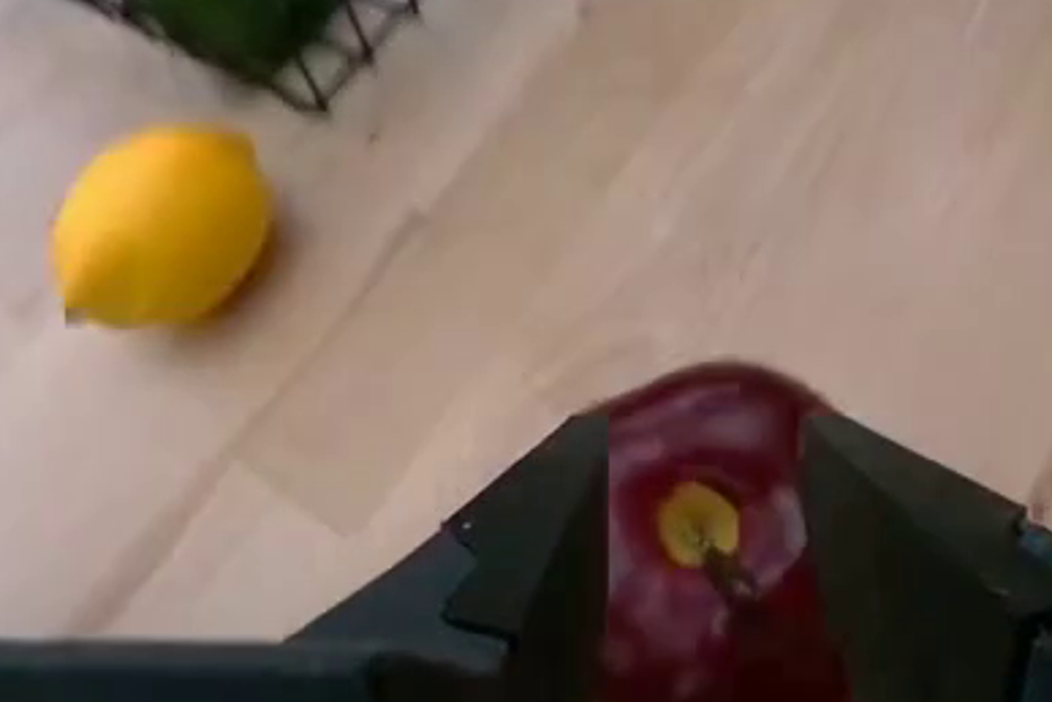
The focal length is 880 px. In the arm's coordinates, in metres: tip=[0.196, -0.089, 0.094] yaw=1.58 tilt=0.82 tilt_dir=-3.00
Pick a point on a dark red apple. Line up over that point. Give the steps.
Dark red apple: at (710, 548)
Where the gripper would land: (712, 521)
Error right in the image ≈ 0.000 m
Error up in the image ≈ -0.004 m
Image right, in the arm's axes = (cos(yaw), sin(yaw)) = (cos(1.58), sin(1.58)) = (-0.009, 1.000)
Image up, in the arm's axes = (-sin(yaw), cos(yaw)) = (-1.000, -0.009)
Move = error right · image right + error up · image up = 0.000 · (-0.009, 1.000) + (-0.004) · (-1.000, -0.009) = (0.004, 0.000) m
Target = tip + move = (0.196, -0.089) + (0.004, 0.000) = (0.200, -0.089) m
Distance to move = √(0.004² + 0.000²) = 0.004 m
Lined up before the move (within 0.02 m)? 0.004 < 0.02, so yes
